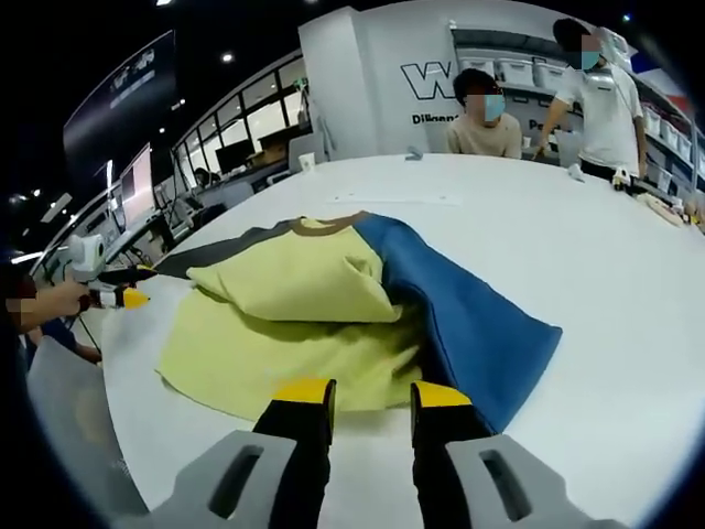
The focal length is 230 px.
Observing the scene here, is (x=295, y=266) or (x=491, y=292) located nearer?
(x=491, y=292)

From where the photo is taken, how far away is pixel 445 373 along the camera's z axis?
0.427 feet

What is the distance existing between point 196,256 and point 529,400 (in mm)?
591

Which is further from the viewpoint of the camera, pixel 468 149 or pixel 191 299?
pixel 468 149

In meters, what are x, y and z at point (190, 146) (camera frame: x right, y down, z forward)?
(-4.425, -3.295, 3.987)

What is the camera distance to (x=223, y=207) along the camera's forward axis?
222.6 cm

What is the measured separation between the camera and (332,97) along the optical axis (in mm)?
2035

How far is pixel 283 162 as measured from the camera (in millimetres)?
2157

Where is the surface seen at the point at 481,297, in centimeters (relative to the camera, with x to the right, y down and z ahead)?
(10.6, 1.9, 19.1)

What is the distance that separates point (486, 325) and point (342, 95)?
2.747 meters

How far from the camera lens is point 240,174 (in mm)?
2016

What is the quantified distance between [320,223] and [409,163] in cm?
49.8

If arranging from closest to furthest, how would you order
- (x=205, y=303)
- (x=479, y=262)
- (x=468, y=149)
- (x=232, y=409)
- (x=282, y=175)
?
(x=232, y=409) → (x=479, y=262) → (x=205, y=303) → (x=468, y=149) → (x=282, y=175)

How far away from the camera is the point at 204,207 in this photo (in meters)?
2.428

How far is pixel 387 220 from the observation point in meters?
0.326

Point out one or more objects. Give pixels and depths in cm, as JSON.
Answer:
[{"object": "blue sleeve", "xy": [473, 326], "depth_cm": 16.6}]

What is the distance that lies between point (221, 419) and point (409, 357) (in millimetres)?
157

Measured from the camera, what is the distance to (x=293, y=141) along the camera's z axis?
2090mm
